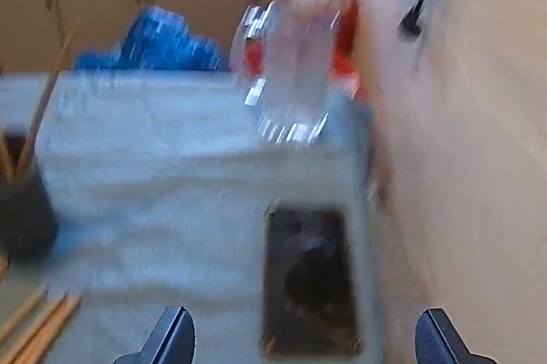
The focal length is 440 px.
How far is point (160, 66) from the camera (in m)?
0.783
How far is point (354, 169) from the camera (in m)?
0.495
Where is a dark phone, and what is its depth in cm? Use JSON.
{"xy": [309, 285], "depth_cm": 36.5}
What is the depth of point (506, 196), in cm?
39.6
